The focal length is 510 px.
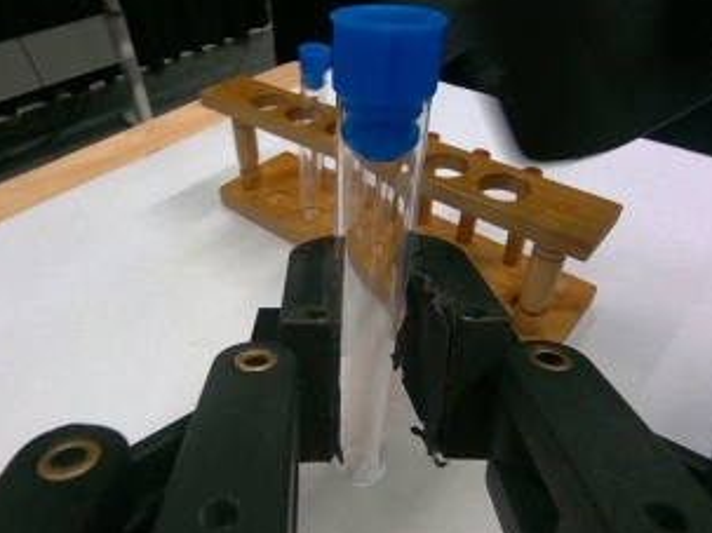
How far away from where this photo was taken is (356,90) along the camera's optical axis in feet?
0.201

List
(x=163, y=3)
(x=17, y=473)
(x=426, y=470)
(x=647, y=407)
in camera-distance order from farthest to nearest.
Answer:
1. (x=163, y=3)
2. (x=647, y=407)
3. (x=426, y=470)
4. (x=17, y=473)

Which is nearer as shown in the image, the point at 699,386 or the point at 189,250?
the point at 699,386

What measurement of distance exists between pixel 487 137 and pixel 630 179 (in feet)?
0.366

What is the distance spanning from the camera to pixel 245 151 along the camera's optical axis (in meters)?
0.335

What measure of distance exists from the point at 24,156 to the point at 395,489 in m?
1.936

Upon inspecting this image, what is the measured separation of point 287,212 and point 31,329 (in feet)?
0.549

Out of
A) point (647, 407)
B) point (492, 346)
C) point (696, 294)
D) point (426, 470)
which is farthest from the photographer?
point (696, 294)

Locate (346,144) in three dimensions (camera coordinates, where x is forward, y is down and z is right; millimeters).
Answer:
(67, -16, -1)

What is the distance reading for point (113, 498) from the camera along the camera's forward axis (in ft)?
0.180

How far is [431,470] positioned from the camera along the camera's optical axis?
0.220 metres

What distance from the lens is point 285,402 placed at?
0.204 ft

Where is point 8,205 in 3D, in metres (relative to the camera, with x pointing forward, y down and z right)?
(0.406, -0.051, -0.291)

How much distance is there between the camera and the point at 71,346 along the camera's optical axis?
27.0cm

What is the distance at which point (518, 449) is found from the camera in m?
0.072

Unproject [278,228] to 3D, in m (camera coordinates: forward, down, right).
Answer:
(0.335, -0.025, -0.052)

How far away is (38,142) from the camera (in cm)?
175.0

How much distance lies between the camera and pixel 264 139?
440 millimetres

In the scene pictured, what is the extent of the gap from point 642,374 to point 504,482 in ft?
0.717

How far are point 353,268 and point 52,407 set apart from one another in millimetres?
231

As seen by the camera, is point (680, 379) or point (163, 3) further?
point (163, 3)

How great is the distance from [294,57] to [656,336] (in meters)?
1.422

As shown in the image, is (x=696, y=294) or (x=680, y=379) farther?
(x=696, y=294)
